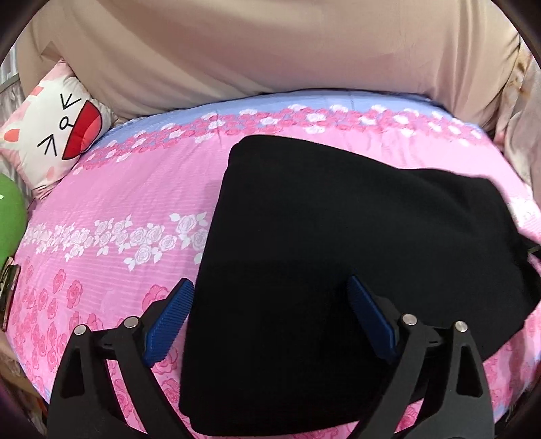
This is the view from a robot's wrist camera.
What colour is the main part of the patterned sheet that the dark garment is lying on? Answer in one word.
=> Pink
depth from camera for the pink rose bedsheet at [111, 210]
Report lengths in cm.
=> 24
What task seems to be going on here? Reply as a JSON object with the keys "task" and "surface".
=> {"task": "folding a garment", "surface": "bed"}
Is the folded black pants at [355, 263] at less than 5cm from the camera?
=> No.
Does the surface at [141, 139] lie farther from the camera than the surface at [239, 353]?
=> Yes.
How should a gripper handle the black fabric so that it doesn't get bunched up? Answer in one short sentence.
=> Pinch it lightly by an edge or corner and move it slowly, keeping it flat.
what is distance of the beige cover at [270, 51] to the camera
Report lengths in cm.
=> 31
